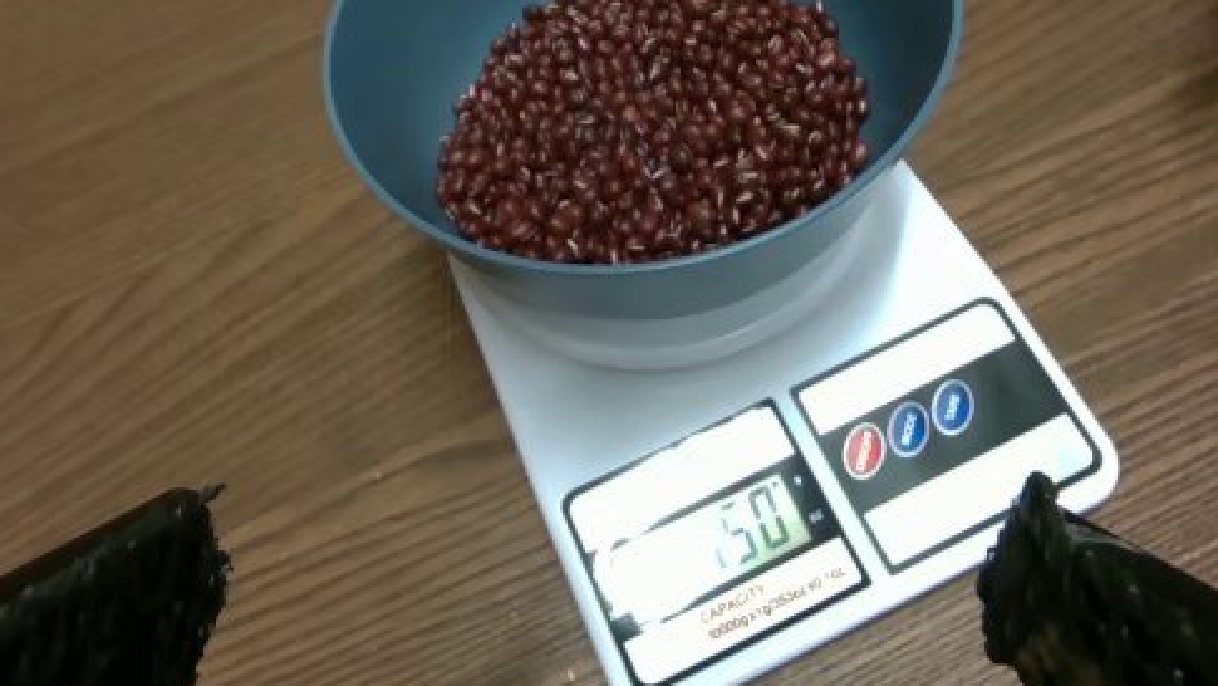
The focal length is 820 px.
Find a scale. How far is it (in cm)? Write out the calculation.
Position in the image: (948, 275)
Endpoints: (535, 495), (1017, 309)
Size in the image = √((1017 - 535)² + (495 - 309)²) = 517 px
Real size ≈ 15.2 cm
Distance from the camera = focal length · real size / size in the image = 820 · 15.2 / 517 = 24.1 cm
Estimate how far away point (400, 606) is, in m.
0.242
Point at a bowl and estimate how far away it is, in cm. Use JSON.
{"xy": [644, 287], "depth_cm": 18.6}
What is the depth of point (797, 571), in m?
0.217
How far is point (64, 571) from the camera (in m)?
0.072
